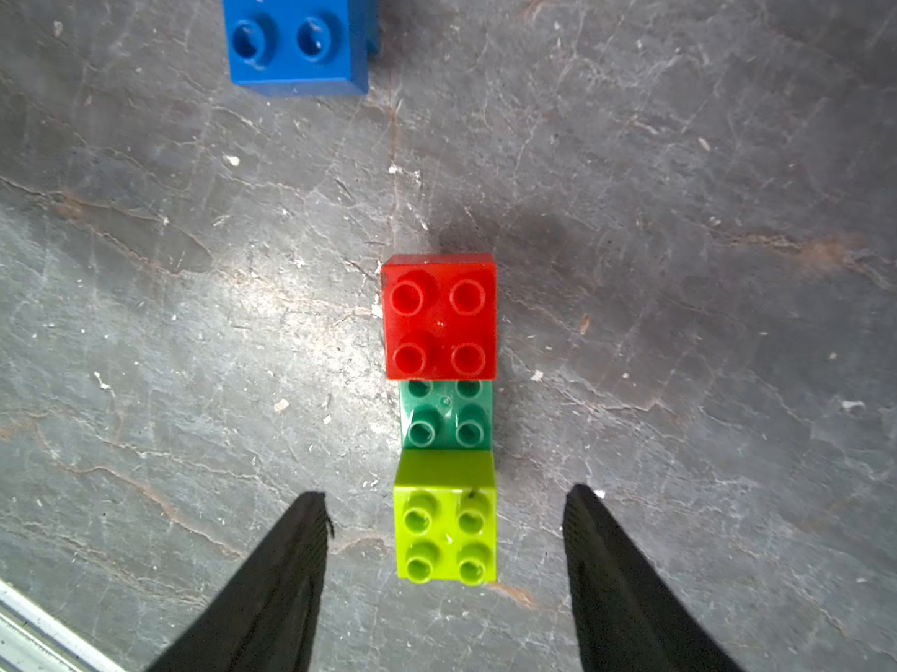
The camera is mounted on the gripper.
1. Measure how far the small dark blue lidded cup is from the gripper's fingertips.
Small dark blue lidded cup not visible
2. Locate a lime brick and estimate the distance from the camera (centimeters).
x=444, y=518, 12.8 centimeters
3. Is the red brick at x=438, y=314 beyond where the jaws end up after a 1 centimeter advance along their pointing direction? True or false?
True
